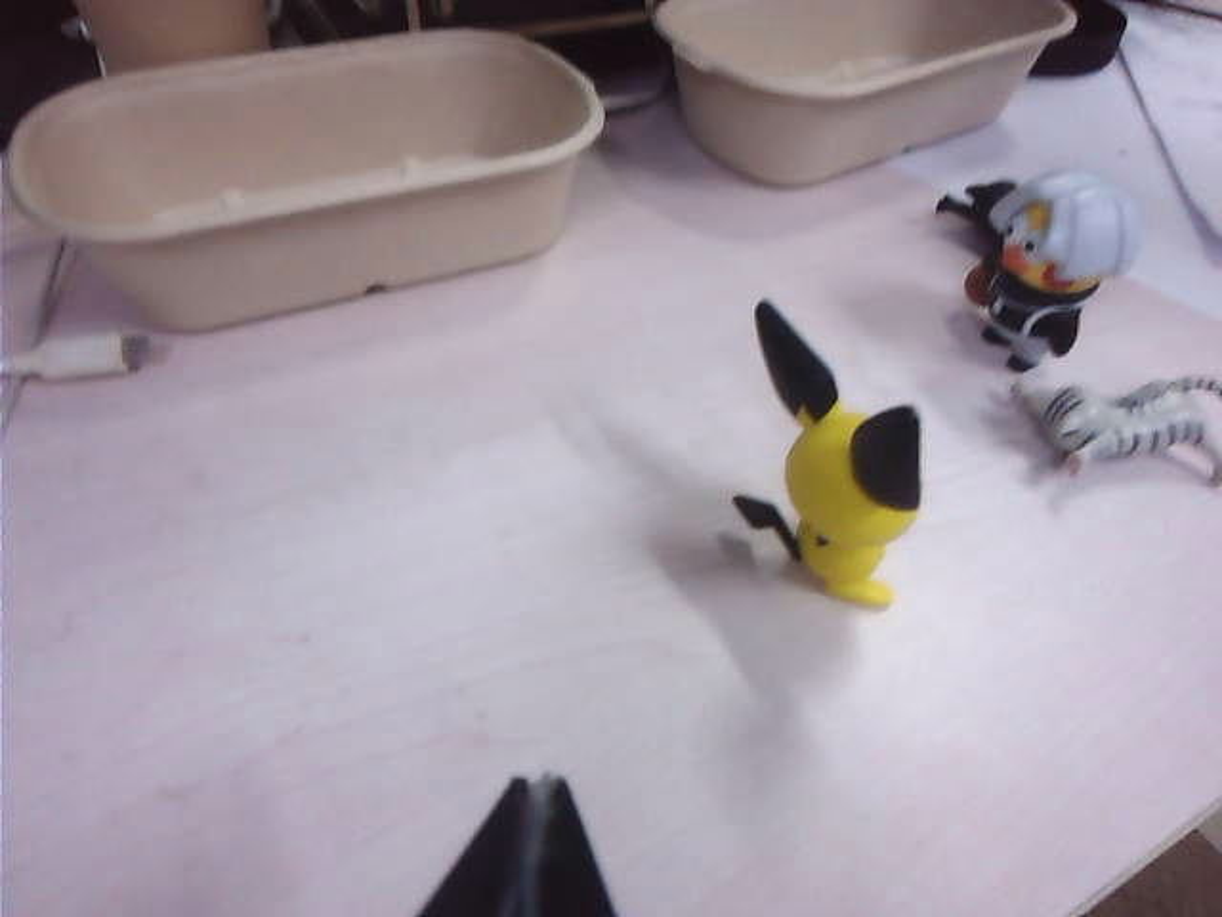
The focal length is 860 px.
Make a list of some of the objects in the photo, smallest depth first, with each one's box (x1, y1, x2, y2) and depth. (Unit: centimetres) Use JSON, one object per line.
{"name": "yellow pichu figurine", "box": [733, 302, 920, 608], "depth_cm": 18.4}
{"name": "white-haired chibi figurine", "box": [938, 170, 1140, 373], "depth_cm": 24.8}
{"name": "white tiger figurine", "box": [1012, 376, 1222, 487], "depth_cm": 25.4}
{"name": "white usb cable", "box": [0, 332, 149, 380], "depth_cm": 26.6}
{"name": "beige rectangular container", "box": [655, 0, 1075, 185], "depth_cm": 31.8}
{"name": "beige rectangular container", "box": [6, 31, 603, 331], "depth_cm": 32.9}

